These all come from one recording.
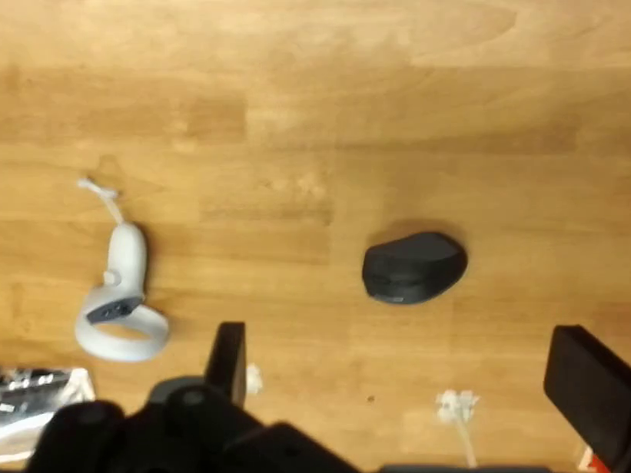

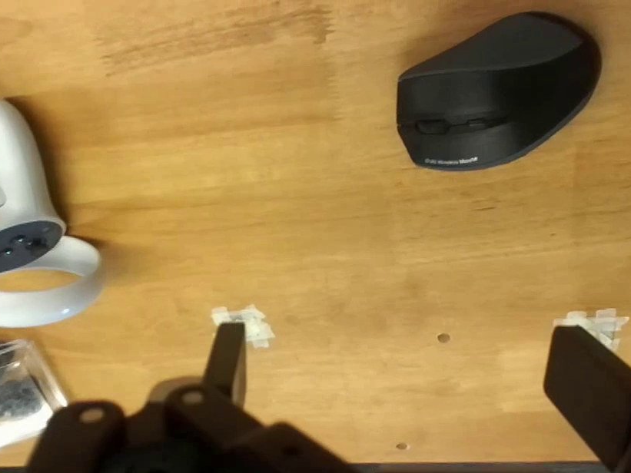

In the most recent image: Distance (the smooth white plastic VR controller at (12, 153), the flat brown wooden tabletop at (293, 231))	188 millimeters
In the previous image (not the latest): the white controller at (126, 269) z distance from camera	580 millimeters
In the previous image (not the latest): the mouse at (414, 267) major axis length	106 millimeters
